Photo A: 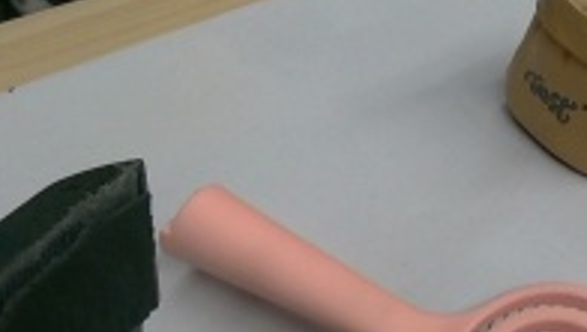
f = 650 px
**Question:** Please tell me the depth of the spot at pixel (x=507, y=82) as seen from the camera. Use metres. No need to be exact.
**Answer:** 0.31

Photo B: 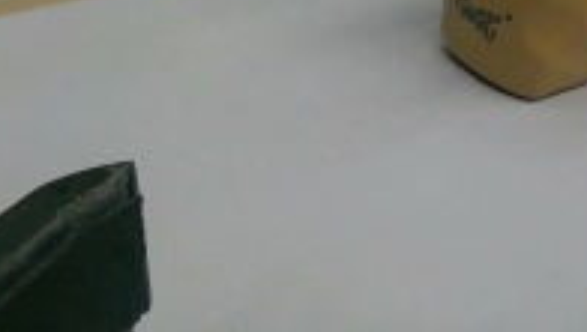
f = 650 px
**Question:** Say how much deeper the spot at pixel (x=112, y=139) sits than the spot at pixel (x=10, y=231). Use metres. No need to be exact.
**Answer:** 0.20

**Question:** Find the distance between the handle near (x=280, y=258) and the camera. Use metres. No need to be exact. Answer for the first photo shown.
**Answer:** 0.23

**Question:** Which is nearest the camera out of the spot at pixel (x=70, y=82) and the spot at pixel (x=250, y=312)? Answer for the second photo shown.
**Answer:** spot at pixel (x=250, y=312)

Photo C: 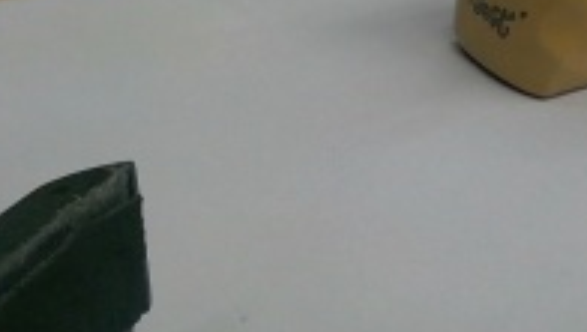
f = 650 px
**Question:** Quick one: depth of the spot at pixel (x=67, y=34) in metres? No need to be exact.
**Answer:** 0.34

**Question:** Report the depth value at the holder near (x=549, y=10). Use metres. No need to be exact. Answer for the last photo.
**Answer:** 0.27

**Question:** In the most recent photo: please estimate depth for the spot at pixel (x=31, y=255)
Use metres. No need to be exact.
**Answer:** 0.07

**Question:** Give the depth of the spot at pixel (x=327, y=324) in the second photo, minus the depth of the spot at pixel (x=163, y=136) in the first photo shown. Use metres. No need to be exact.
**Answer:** -0.12

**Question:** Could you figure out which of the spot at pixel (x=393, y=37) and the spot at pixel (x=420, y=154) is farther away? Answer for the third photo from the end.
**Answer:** spot at pixel (x=393, y=37)

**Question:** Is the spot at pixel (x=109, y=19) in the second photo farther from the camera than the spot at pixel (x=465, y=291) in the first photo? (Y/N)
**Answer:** Y

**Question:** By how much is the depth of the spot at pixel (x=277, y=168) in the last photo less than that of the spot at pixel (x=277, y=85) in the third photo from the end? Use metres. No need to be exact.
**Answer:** 0.09

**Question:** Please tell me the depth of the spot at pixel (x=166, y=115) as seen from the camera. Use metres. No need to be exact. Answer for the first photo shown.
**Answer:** 0.33

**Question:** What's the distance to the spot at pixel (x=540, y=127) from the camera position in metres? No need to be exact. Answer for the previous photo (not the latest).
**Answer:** 0.28

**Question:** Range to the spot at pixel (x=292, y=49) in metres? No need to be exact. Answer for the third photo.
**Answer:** 0.33

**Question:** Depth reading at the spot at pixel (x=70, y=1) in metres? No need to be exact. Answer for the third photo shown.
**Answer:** 0.36

